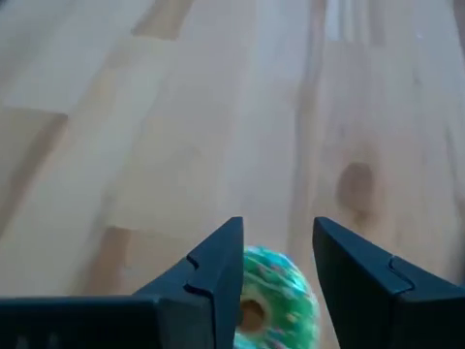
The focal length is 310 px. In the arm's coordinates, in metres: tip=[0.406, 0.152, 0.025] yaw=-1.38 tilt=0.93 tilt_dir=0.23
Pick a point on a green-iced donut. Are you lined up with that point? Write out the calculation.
Green-iced donut: pixel (275, 290)
Going straight down, the gripper lands at: (280, 258)
Offset right in the picture ≈ -0.004 m
Offset up in the picture ≈ -0.019 m
Picture right, in the arm's axes = (cos(yaw), sin(yaw)) = (cos(-1.38), sin(-1.38)) = (0.190, -0.982)
Picture up, in the arm's axes = (-sin(yaw), cos(yaw)) = (0.982, 0.190)
Move = offset right · picture right + offset up · picture up = -0.004 · (0.190, -0.982) + (-0.019) · (0.982, 0.190) = (-0.019, 0.000) m
Target = tip + move = (0.406, 0.152) + (-0.019, 0.000) = (0.387, 0.152) m
Distance to move = √((-0.019)² + 0.000²) = 0.019 m
Lined up (within 0.02 m)? 0.019 < 0.02, so yes
